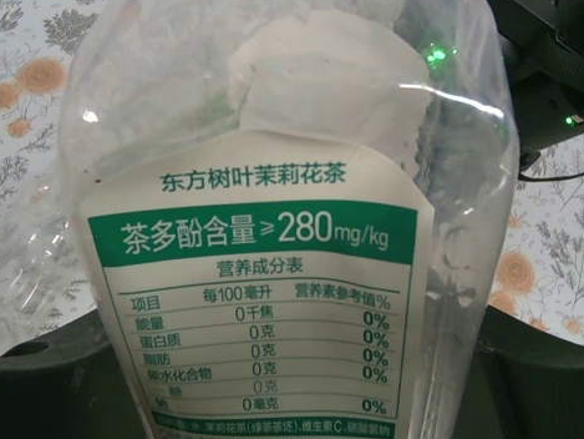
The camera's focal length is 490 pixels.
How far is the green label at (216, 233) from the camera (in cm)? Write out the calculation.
Actual span: about 4.1 cm
Edge pixels: (92, 235), (415, 231)
Span in the image = sqrt((415 - 92)^2 + (235 - 231)^2) = 323 px
Depth = focal length * actual span / span in the image = 490 * 4.1 / 323 = 6.2 cm
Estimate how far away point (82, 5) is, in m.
0.497
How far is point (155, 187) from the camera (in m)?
0.061
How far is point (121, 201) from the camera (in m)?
0.061
